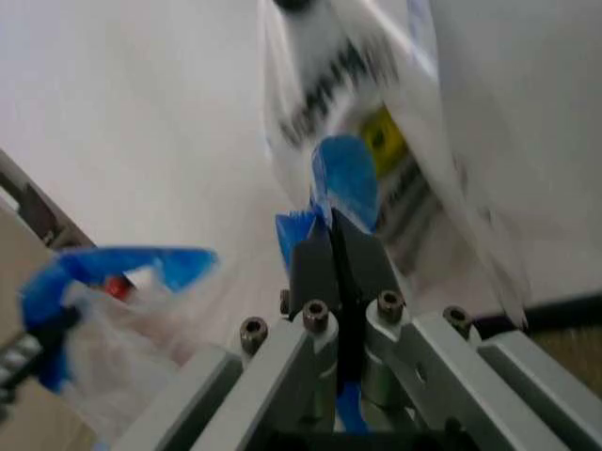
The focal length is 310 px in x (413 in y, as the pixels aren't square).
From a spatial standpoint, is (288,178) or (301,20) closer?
(301,20)

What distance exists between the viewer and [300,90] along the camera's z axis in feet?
1.210

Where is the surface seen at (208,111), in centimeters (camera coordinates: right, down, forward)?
(-14.1, -13.9, 48.1)

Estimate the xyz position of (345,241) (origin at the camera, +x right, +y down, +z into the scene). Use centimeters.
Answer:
(1.8, 0.4, 11.6)

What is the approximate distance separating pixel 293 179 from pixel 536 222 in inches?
12.72

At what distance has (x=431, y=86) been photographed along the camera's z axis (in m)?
0.272

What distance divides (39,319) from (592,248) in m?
0.579

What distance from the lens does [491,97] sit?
33.8 cm

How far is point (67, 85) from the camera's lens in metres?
0.557

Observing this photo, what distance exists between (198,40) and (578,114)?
464 mm

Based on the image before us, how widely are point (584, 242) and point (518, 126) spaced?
0.160m

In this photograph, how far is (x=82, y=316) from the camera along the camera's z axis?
0.680ft

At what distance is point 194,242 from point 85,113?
27.8 cm

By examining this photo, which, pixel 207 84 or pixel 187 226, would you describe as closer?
pixel 207 84

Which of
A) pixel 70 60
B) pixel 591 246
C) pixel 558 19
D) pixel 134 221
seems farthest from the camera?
pixel 134 221

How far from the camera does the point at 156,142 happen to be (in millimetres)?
553

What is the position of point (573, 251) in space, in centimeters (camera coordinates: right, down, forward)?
(36.4, 2.3, 39.4)

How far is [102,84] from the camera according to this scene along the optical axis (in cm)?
52.6

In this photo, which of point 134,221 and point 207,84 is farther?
point 134,221

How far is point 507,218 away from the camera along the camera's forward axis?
1.317 ft

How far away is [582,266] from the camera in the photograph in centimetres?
40.0

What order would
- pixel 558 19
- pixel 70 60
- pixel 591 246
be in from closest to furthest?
pixel 558 19
pixel 591 246
pixel 70 60

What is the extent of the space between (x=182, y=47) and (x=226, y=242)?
29.2cm
